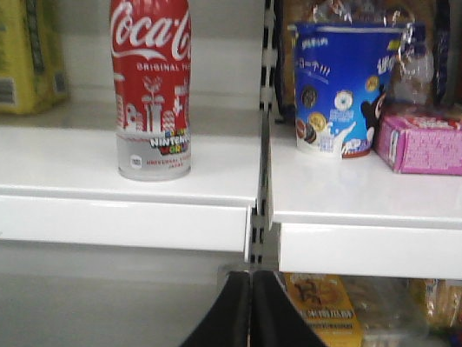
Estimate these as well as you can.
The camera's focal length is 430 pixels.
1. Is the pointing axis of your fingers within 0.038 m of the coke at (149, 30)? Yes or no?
No.
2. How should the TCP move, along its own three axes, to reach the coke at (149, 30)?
Left: 0.061 m, up: 0.070 m, forward: 0.181 m.
